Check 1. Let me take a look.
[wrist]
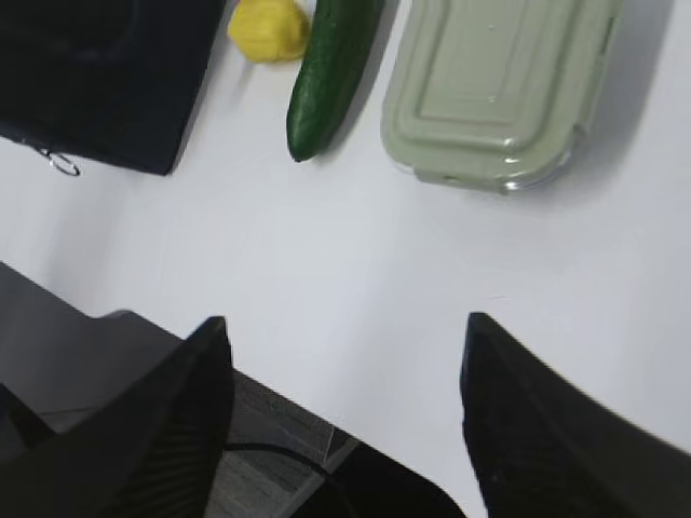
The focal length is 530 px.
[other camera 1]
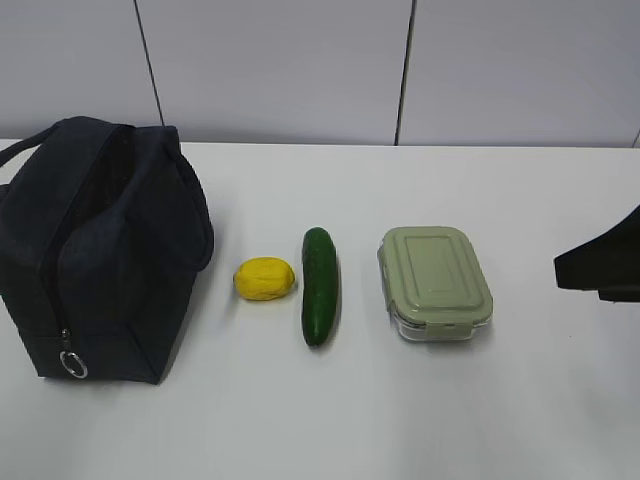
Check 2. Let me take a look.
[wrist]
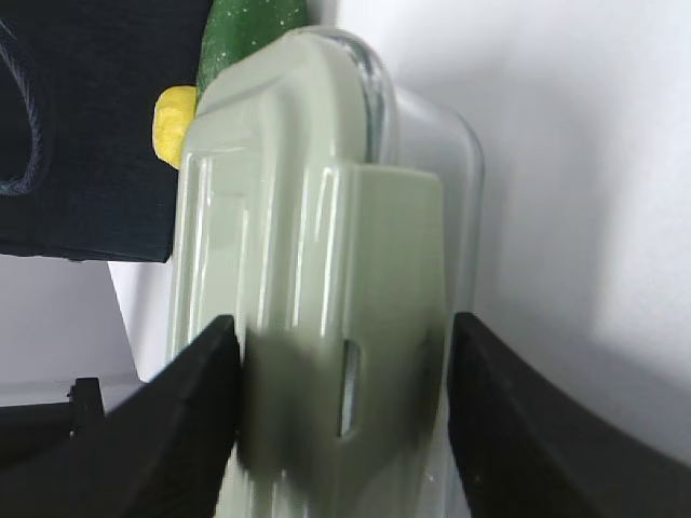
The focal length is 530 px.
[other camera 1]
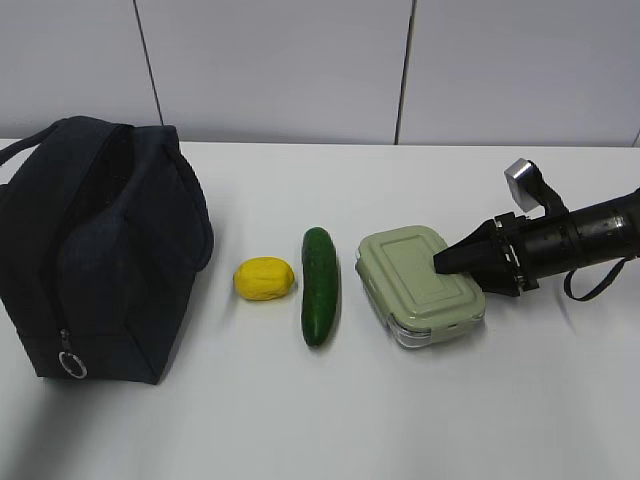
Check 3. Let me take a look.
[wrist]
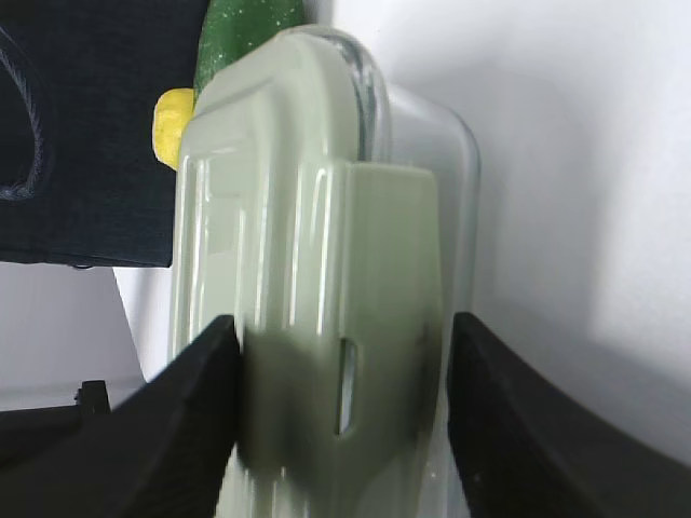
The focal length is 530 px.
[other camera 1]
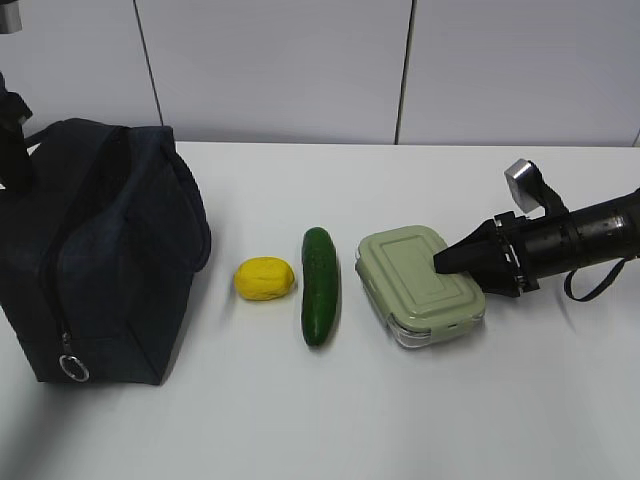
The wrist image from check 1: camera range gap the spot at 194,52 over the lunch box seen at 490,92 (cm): 18.7
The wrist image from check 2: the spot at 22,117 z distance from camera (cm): 31.5
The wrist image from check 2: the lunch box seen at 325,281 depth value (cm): 9.8
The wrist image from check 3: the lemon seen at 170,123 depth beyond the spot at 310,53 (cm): 16.7
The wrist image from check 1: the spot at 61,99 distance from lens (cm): 37.6
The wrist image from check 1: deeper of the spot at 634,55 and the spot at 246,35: spot at 246,35
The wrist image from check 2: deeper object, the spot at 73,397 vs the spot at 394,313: spot at 73,397
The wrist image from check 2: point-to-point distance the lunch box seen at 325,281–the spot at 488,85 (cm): 7.7
